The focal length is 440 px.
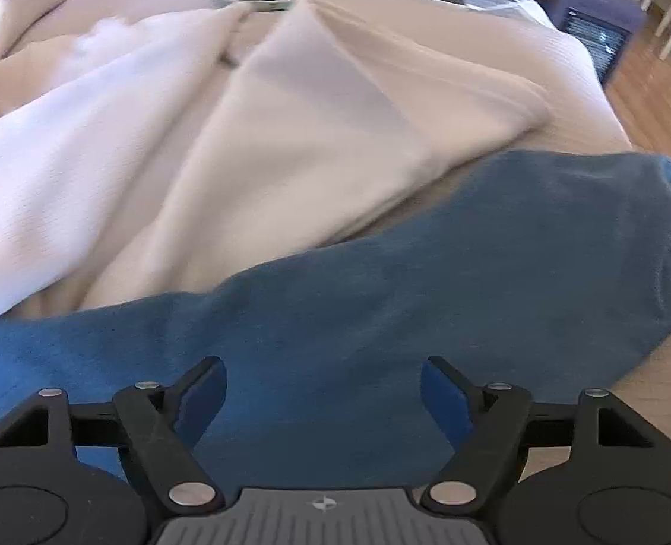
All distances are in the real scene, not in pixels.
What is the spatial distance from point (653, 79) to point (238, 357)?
87.61 inches

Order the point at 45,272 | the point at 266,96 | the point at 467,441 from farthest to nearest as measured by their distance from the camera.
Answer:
1. the point at 266,96
2. the point at 45,272
3. the point at 467,441

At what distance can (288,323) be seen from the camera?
188mm

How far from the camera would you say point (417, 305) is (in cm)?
20.0

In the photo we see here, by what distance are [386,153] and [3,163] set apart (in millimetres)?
195

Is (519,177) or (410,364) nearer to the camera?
(410,364)

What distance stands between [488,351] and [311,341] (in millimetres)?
80

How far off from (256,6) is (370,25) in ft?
0.529

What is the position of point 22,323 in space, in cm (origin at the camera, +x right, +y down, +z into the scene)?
(-13.2, 2.2, 15.4)

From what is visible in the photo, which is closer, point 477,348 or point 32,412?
point 32,412

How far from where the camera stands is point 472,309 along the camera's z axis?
0.201 m

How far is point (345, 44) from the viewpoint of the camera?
0.240 m

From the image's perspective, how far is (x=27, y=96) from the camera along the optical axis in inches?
8.80

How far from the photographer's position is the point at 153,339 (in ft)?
0.564

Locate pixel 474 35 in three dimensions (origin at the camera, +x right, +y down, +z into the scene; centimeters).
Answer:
(13.4, -22.5, 36.7)

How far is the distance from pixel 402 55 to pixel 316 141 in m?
0.095

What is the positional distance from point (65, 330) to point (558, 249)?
0.804ft

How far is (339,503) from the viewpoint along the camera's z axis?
0.060 meters

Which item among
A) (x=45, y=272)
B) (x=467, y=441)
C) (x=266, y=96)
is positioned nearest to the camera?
(x=467, y=441)

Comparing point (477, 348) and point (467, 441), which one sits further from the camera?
point (477, 348)

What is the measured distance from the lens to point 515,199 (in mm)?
234

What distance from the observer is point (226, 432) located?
0.175 m

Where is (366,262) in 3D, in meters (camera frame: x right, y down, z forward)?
(0.014, -0.005, 0.206)
